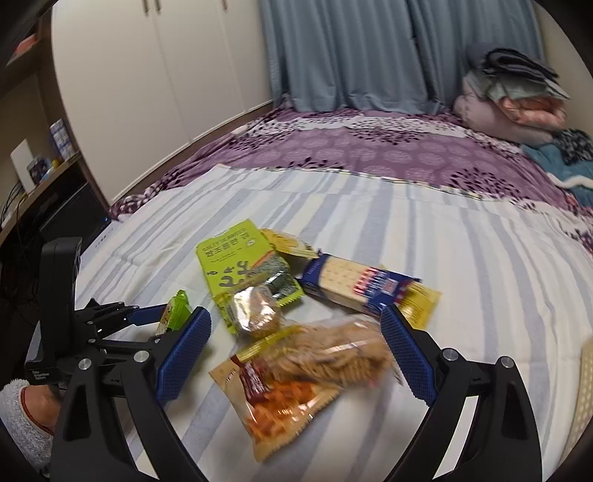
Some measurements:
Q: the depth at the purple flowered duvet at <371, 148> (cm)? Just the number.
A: 70.9
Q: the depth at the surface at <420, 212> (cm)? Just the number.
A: 32.9
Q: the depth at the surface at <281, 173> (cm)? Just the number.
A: 63.3
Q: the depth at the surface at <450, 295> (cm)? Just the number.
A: 20.0
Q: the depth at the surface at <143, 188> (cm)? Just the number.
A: 68.5
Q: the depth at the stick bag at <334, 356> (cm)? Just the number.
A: 14.4
